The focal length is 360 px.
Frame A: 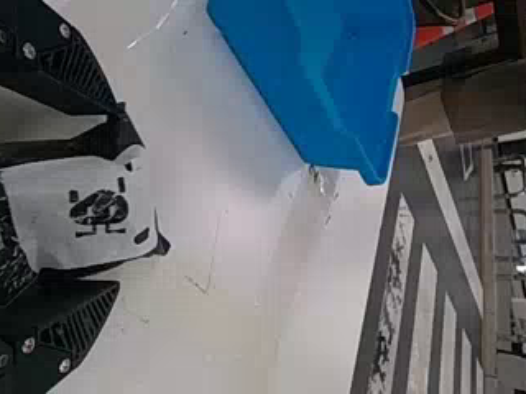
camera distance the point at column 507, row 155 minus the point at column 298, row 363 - 6550mm.
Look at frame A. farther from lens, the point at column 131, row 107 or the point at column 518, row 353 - The point at column 518, row 353.
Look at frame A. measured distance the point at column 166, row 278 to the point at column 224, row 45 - 190mm.
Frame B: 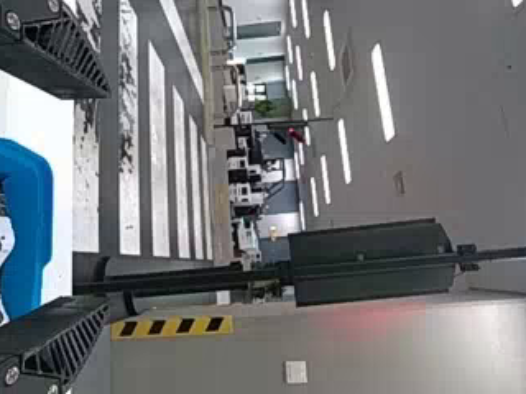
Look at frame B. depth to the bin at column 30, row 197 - 390mm.
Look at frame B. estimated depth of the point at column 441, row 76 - 3364mm.
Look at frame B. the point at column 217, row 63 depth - 7241mm.
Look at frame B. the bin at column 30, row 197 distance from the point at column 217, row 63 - 7412mm.
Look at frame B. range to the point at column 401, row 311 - 2280mm.
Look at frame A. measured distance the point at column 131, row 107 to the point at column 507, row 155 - 8147mm.
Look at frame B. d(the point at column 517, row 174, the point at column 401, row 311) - 1243mm.
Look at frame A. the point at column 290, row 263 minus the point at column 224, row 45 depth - 57mm.
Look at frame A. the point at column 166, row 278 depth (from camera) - 226mm.
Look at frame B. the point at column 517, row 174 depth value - 2522mm.
